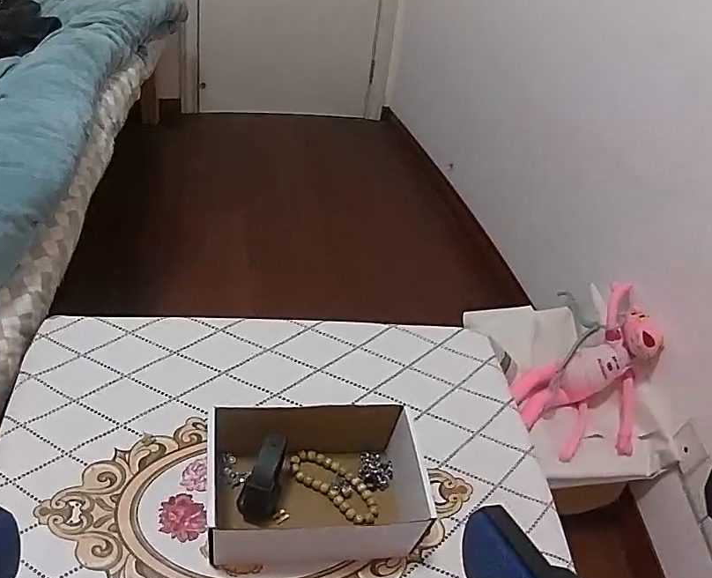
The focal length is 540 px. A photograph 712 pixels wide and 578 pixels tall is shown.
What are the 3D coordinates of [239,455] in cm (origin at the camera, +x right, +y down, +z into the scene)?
(-10.6, 15.5, 47.7)

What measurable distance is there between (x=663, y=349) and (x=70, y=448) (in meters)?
0.999

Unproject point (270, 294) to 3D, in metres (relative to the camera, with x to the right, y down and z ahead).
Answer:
(-0.218, 0.014, 1.367)

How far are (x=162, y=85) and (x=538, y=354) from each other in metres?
1.928

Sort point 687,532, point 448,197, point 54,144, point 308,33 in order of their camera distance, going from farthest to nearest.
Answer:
point 308,33, point 448,197, point 687,532, point 54,144

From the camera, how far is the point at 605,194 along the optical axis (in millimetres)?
1097

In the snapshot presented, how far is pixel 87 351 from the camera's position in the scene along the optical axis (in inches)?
21.33

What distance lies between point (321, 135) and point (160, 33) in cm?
83.2

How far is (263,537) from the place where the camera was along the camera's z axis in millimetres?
366

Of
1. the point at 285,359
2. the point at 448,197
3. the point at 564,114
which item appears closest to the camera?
the point at 285,359

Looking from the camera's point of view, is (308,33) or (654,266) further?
(308,33)

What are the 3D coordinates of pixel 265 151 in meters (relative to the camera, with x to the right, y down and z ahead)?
(-0.334, -0.537, 2.040)

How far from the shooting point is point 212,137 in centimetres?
209.9

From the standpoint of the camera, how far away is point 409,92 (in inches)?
87.45

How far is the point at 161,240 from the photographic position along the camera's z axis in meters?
1.469

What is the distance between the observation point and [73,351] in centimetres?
53.7

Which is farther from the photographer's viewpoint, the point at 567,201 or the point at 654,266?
the point at 567,201

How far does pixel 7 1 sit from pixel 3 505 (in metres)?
1.677

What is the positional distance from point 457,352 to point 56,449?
0.467m

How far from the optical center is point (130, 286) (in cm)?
129.6

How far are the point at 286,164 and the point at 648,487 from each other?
5.223 ft

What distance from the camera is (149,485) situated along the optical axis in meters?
0.435
